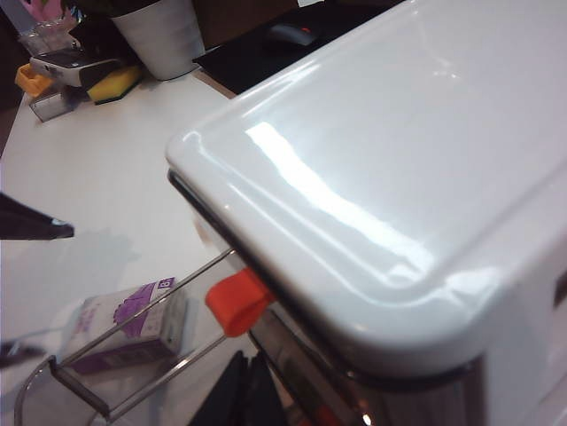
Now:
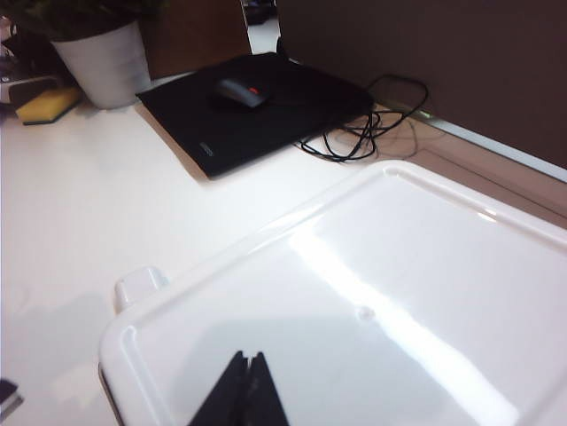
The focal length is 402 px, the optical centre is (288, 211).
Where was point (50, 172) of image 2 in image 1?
[123, 135]
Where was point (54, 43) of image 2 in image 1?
[114, 19]
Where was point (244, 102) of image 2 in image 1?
[297, 42]
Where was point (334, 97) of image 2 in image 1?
hidden
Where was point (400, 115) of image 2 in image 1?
hidden
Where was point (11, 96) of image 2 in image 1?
[82, 79]
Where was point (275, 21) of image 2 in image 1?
out of view
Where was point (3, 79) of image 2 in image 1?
[73, 64]
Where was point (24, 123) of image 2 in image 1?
[96, 103]
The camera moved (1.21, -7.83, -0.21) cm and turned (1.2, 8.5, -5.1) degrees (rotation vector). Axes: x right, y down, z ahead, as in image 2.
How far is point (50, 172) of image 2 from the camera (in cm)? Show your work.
Match in image 1: (123, 135)
Lens distortion: small
With the camera's turn undone = (123, 135) rotated by (-1.2, -8.5, 5.1) degrees = (57, 120)
Parallax in y = 120 - 172 = -52 px
Pixels from centre = 120 - 211 = -91 px
Depth = (focal length * move down - pixels from centre * move ahead) / parallax = (402 * (-7.83) - (-91) * (-0.21)) / (-52) = (-3147.66 - 19.11) / (-52) = -3166.77 / (-52) = 60.9 cm
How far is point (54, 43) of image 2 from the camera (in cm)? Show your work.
Match in image 1: (114, 19)
Lens distortion: small
With the camera's turn undone = (114, 19) rotated by (-1.2, -8.5, 5.1) degrees = (60, -3)
Parallax in y = -3 - 43 = -46 px
Pixels from centre = -3 - 211 = -214 px
Depth = (focal length * move down - pixels from centre * move ahead) / parallax = (402 * (-7.83) - (-214) * (-0.21)) / (-46) = (-3147.66 - 44.94) / (-46) = -3192.6 / (-46) = 69.4 cm
